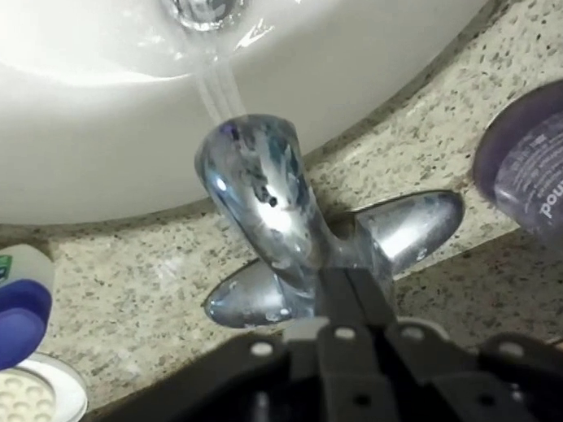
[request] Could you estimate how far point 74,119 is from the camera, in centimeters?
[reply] 32.4 cm
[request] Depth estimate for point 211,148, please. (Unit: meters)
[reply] 0.224 m
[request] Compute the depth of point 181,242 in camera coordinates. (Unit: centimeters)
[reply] 32.4 cm
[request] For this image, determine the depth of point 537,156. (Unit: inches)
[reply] 11.6 in
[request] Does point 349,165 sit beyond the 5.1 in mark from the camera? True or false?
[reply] True
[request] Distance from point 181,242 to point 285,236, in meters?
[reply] 0.104 m
